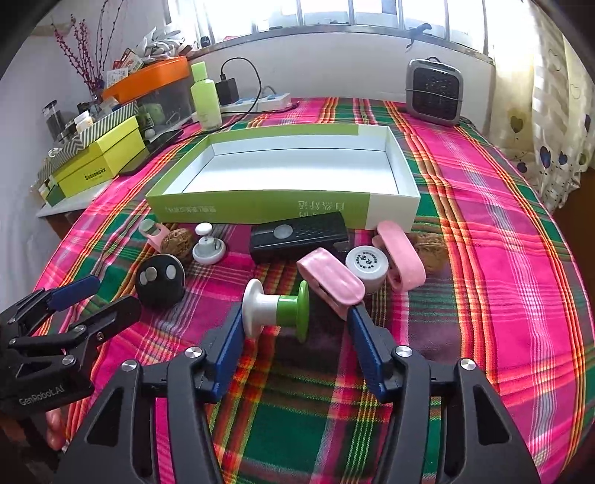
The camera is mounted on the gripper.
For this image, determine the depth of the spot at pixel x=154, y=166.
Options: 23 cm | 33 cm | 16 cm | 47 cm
33 cm
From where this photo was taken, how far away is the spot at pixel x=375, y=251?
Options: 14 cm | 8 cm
14 cm
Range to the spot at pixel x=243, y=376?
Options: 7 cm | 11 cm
11 cm
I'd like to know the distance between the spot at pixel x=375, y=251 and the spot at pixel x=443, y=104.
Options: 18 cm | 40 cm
40 cm
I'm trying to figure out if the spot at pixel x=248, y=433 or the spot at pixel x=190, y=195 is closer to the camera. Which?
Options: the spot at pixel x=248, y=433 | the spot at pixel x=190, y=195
the spot at pixel x=248, y=433
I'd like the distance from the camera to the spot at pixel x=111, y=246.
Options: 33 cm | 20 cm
20 cm
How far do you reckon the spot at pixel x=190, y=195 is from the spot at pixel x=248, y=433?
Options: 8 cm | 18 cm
18 cm
